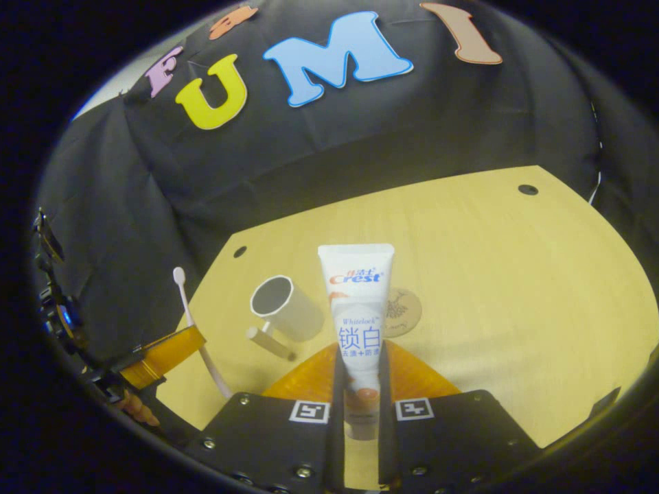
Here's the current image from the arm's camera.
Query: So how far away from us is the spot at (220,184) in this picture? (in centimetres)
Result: Roughly 66.0 centimetres.
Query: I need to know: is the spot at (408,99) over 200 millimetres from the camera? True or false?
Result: True.
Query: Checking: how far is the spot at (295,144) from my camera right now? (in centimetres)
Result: Roughly 55.3 centimetres.
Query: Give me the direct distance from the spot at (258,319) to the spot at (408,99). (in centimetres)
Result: Roughly 62.7 centimetres.
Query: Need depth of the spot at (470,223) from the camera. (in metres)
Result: Roughly 0.341 metres.
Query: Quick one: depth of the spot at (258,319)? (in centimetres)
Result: Roughly 36.3 centimetres.
